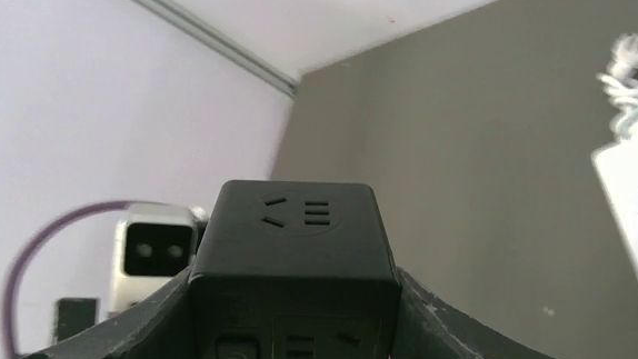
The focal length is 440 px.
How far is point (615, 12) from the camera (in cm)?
44.9
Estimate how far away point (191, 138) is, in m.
0.87
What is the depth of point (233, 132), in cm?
92.2
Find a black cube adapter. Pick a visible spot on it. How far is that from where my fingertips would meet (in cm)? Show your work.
Where the fingertips would meet: pixel (296, 274), depth ≈ 14.9 cm
Black cube adapter: pixel (293, 283), depth ≈ 11.7 cm
Ahead = object depth - fingertip depth = 11.7 - 14.9 = -3.2 cm
Right of the fingertips ≈ 0.0 cm
Down from the fingertips ≈ -0.2 cm
Distance = √(ahead² + right² + down²) = √((-3.2)² + 0.0² + (-0.2)²) = 3.2 cm
